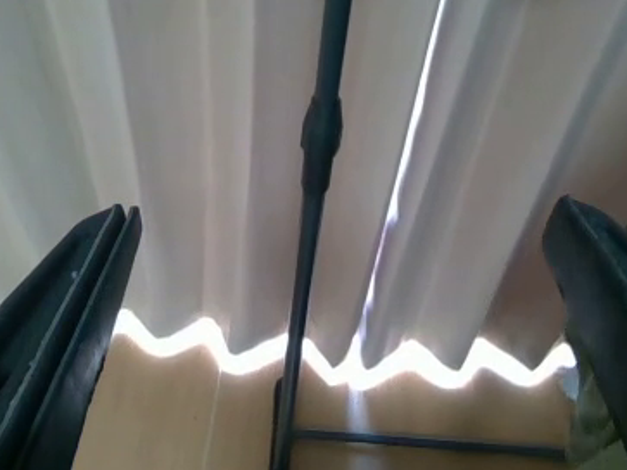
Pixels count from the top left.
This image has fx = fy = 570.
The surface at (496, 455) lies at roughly 116.4cm from the camera.
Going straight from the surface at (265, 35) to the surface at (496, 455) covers 95.2cm.
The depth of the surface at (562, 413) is 122.1cm.
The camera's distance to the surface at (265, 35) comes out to 69.2cm.
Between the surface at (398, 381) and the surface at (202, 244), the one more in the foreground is the surface at (202, 244).
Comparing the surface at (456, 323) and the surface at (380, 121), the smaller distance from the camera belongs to the surface at (380, 121).
